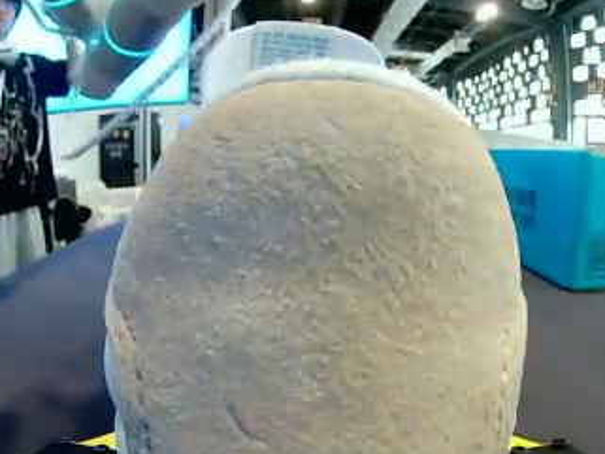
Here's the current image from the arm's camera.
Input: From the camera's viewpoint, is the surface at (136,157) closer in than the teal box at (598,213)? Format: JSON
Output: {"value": false}
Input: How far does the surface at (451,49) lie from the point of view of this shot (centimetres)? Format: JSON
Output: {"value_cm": 672.0}
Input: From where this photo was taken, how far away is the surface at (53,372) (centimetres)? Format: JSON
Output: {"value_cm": 19.4}
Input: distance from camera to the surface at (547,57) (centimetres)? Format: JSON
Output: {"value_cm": 535.6}
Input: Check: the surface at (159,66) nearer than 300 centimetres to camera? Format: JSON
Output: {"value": true}
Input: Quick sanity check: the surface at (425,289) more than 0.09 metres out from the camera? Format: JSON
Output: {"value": false}
